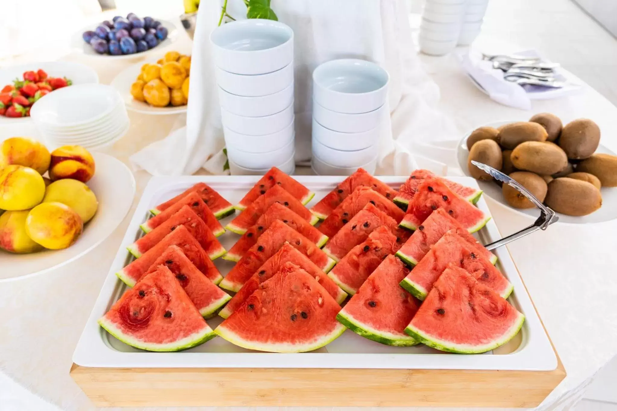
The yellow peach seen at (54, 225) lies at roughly 27.6 inches from the camera.
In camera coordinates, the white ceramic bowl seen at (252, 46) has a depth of 30.5 inches.
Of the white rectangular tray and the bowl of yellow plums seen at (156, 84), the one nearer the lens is the white rectangular tray.
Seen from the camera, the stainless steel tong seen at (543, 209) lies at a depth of 27.4 inches.
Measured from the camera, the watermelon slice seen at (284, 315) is 24.5 inches away.
